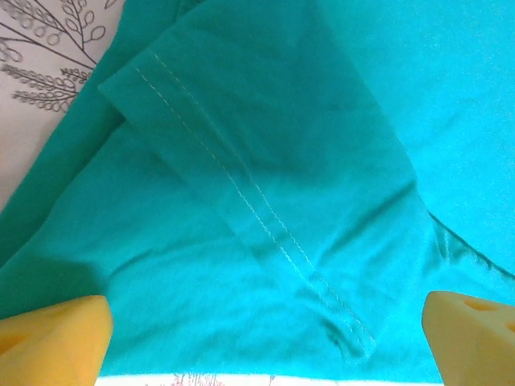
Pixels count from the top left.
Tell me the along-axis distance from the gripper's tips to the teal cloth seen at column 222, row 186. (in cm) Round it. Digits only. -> 4
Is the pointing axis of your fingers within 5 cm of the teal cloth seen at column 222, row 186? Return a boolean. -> True
